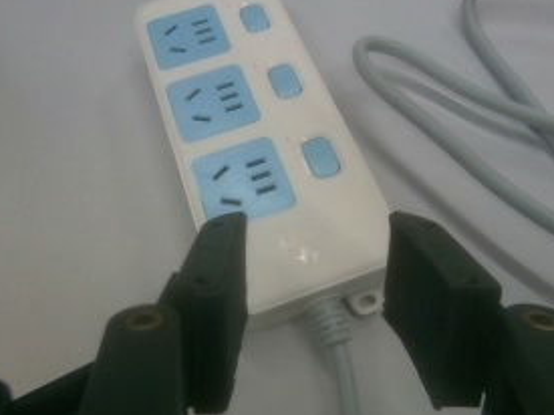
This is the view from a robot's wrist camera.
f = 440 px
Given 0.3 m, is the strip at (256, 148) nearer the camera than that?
Yes
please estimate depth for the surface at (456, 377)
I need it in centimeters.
7.4 cm
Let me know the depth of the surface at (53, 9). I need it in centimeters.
26.0 cm
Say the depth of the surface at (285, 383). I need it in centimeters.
16.7 cm
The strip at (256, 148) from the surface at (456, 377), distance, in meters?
0.123 m
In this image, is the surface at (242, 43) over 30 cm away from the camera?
No
